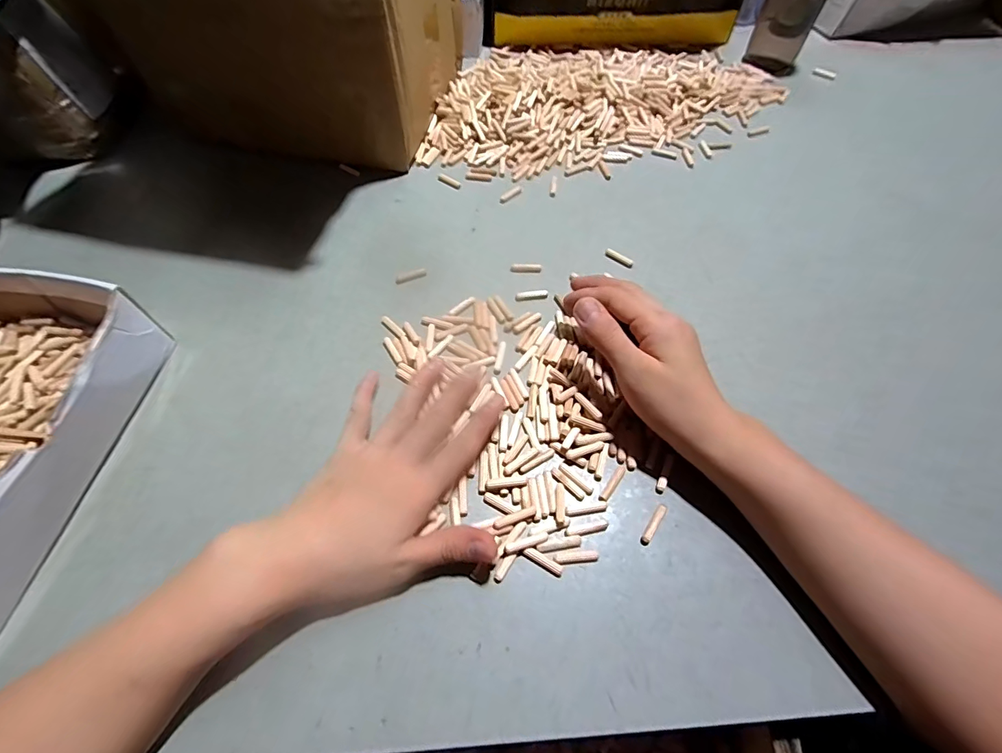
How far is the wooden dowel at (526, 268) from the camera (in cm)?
43.1
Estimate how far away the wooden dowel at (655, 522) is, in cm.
30.5
